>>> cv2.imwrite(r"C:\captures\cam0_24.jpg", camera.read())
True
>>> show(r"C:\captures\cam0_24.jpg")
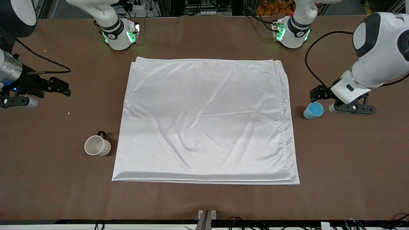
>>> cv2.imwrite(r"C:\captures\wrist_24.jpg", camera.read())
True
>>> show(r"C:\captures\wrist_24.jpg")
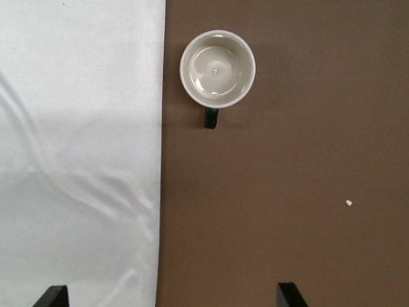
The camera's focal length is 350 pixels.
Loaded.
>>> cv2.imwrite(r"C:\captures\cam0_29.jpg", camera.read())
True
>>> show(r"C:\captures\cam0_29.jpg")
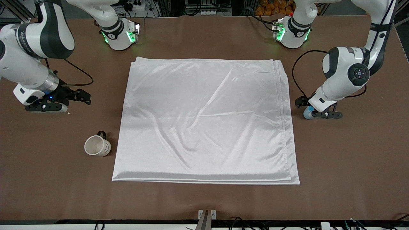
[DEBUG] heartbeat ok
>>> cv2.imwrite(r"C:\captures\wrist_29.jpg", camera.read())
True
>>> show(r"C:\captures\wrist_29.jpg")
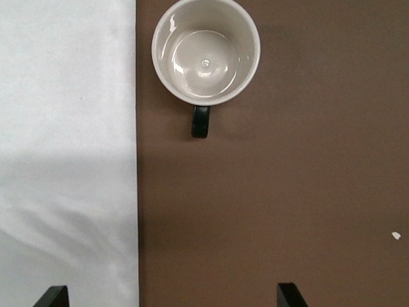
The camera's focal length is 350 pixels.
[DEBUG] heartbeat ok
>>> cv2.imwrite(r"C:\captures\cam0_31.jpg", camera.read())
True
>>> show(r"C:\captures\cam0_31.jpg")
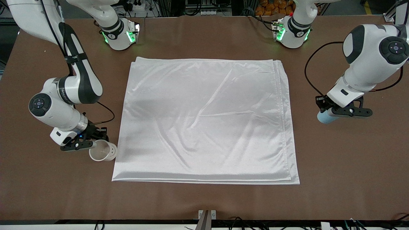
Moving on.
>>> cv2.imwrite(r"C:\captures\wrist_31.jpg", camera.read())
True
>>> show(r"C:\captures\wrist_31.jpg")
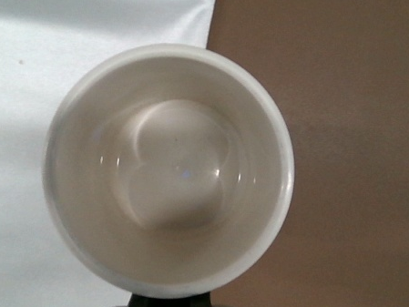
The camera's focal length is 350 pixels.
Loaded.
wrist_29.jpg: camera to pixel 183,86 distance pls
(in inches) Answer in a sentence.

That's 15.4 in.

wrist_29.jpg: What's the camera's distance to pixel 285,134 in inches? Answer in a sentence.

It's 15.8 in away.

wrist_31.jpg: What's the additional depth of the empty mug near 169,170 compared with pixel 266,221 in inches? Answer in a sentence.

Depth difference is 2.4 in.

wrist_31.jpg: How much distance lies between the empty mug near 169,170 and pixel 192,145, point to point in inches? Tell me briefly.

Straight line: 0.8 in.

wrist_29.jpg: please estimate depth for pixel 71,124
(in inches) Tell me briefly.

Depth: 15.7 in.

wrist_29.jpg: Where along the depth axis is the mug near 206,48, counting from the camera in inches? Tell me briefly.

Depth: 15.3 in.

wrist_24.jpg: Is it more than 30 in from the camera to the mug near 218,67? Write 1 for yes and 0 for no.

0

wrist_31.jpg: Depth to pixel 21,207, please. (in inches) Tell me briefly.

Roughly 11.1 in from the viewpoint.

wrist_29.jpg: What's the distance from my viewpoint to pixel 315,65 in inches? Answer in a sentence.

It's roughly 15.4 in from the lens.

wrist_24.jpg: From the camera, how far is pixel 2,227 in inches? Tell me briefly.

Roughly 22.4 in.

